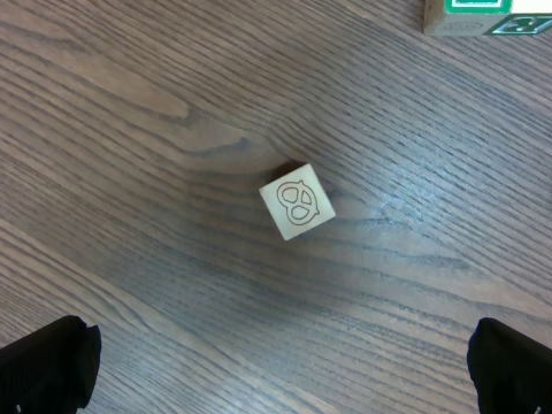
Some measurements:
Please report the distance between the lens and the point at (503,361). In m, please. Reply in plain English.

The point at (503,361) appears at a camera distance of 0.081 metres.

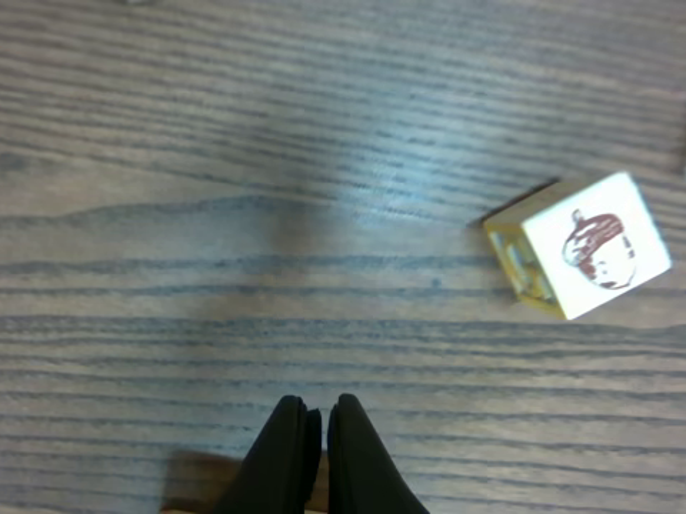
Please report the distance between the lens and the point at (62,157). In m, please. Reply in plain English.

The point at (62,157) appears at a camera distance of 0.141 metres.

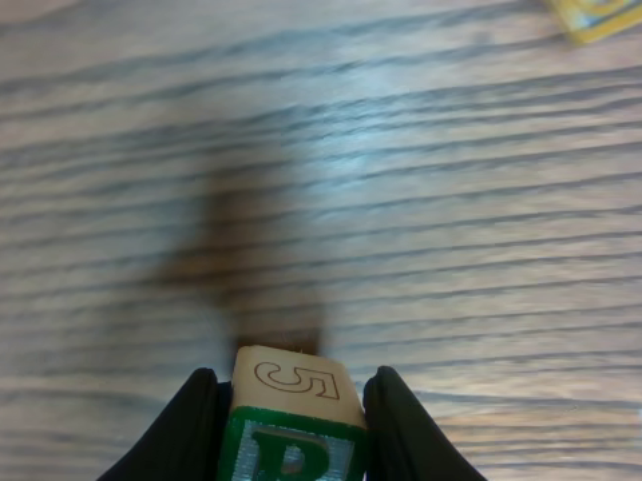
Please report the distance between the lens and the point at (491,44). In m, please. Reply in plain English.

The point at (491,44) appears at a camera distance of 0.129 metres.

